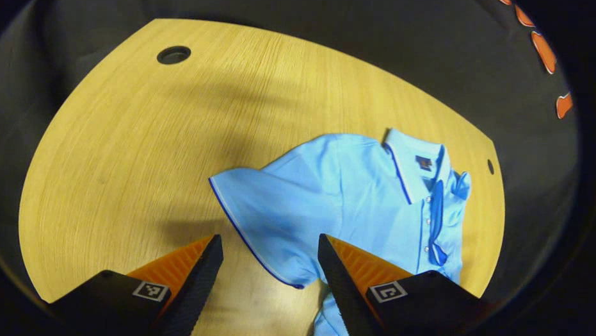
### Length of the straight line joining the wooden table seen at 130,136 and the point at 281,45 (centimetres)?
29.8

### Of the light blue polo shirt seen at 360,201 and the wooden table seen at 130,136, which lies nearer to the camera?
wooden table

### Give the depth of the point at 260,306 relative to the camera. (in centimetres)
15.3

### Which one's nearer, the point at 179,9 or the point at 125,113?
point at 125,113

